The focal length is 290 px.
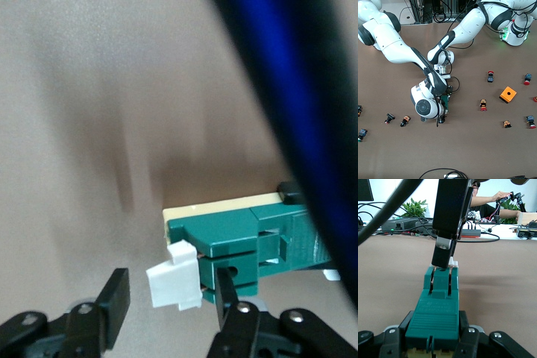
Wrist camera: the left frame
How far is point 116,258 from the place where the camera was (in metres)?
0.20

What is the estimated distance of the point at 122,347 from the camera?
0.22 metres

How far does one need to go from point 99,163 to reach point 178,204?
0.06 metres

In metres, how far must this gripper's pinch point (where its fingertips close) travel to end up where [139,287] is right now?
0.05

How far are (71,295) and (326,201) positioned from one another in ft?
0.58

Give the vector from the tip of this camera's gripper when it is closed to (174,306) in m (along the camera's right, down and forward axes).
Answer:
(0.002, 0.035, 0.052)

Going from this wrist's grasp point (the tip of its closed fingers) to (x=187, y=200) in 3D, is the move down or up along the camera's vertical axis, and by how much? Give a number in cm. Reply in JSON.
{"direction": "up", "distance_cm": 4.7}

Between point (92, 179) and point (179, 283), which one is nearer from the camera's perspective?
point (179, 283)

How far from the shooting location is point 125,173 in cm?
17.7

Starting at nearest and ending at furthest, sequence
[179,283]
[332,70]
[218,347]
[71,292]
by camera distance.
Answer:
[218,347], [179,283], [332,70], [71,292]

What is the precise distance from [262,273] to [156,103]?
0.404 feet

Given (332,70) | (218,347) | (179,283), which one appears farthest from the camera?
(332,70)

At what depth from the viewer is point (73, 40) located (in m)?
0.15

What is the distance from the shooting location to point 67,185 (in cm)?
17.5

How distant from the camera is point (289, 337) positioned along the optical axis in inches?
3.89

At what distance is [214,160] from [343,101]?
8.7 cm

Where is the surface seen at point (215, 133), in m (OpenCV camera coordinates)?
(0.022, -0.028, 0.177)

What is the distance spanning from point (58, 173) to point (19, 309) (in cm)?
10.2

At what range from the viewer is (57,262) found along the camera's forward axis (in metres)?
0.19

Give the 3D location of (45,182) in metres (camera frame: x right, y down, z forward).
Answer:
(-0.078, 0.002, 0.172)

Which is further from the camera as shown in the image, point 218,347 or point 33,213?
point 33,213

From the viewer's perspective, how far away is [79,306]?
0.386 ft

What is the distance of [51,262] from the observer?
7.46 inches

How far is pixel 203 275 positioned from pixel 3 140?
13.3 cm

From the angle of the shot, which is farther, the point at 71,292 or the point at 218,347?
the point at 71,292

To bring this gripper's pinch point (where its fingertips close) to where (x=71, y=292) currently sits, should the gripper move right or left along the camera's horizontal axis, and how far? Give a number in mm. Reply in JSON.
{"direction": "left", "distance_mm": 68}

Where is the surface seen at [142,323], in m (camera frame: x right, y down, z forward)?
(-0.028, 0.108, 0.216)
